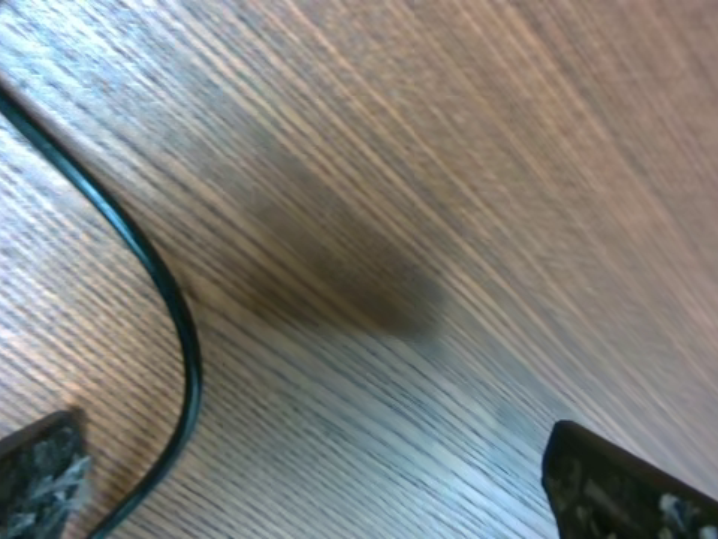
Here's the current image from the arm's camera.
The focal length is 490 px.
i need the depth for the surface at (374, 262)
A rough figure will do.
11 centimeters.
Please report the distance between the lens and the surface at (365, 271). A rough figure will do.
11 centimeters.
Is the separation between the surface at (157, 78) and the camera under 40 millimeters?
No.
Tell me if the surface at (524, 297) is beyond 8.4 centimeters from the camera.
Yes.
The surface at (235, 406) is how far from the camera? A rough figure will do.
11 centimeters.
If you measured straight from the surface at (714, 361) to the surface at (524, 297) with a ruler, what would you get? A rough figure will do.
7 centimeters.
